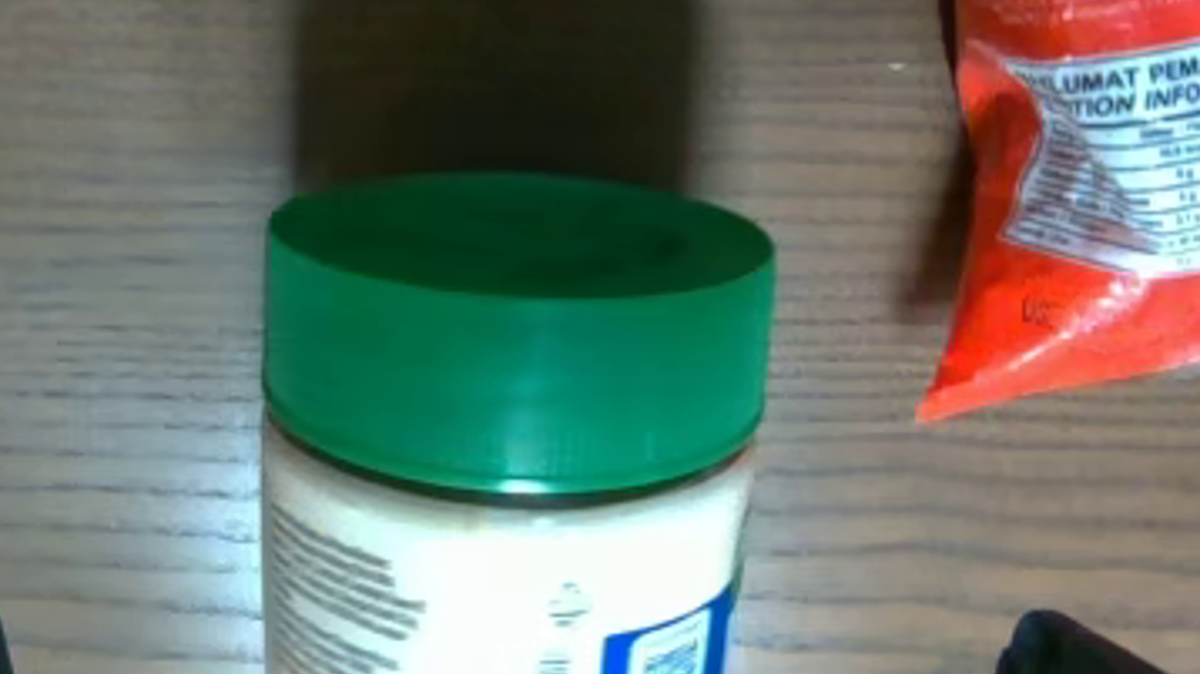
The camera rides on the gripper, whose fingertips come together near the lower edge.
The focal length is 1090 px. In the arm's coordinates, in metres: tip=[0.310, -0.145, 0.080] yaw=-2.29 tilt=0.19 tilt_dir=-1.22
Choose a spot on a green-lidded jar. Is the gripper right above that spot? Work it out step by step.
Green-lidded jar: at (504, 518)
Where the gripper would land: (465, 534)
Offset right in the picture ~ 0.004 m
Offset up in the picture ~ 0.001 m
Picture right, in the arm's axes = (cos(yaw), sin(yaw)) = (cos(-2.29), sin(-2.29)) = (-0.659, -0.752)
Picture up, in the arm's axes = (-sin(yaw), cos(yaw)) = (0.752, -0.659)
Move = offset right * picture right + offset up * picture up = 0.004 * (-0.659, -0.752) + 0.001 * (0.752, -0.659) = (-0.002, -0.004) m
Goal = tip + move = (0.310, -0.145) + (-0.002, -0.004) = (0.308, -0.149) m
Length of the move = sqrt((-0.002)**2 + (-0.004)**2) = 0.004 m
Lined up (within 0.02 m)? 0.004 < 0.02, so yes
